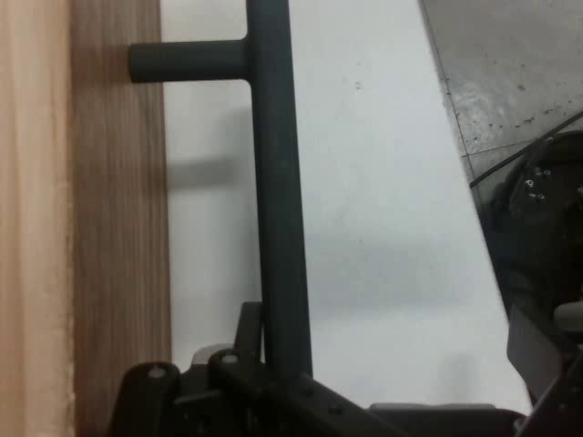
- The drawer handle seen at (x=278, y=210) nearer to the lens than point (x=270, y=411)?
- No
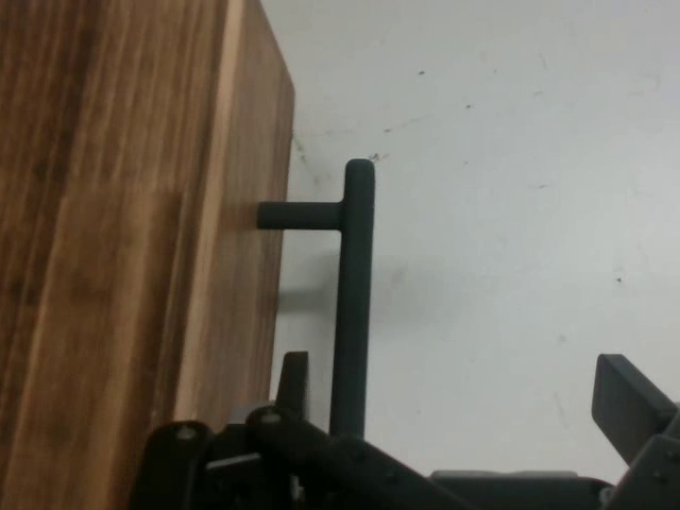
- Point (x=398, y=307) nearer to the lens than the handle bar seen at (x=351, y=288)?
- No
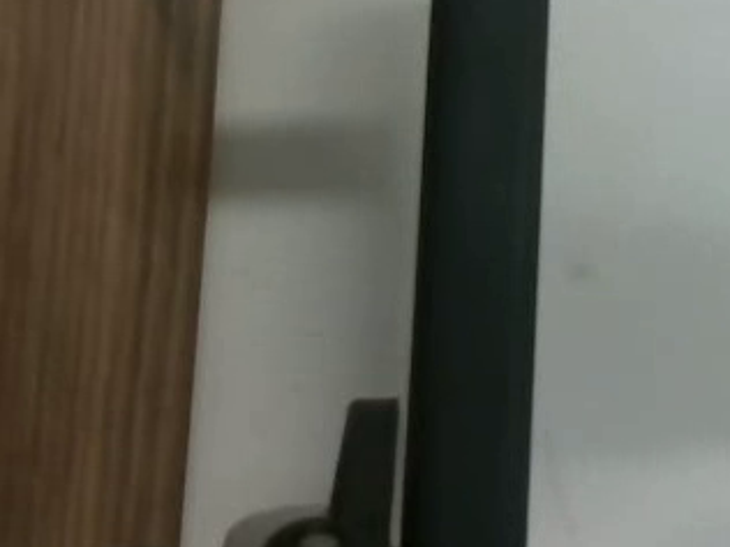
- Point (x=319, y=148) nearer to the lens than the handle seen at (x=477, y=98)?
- No
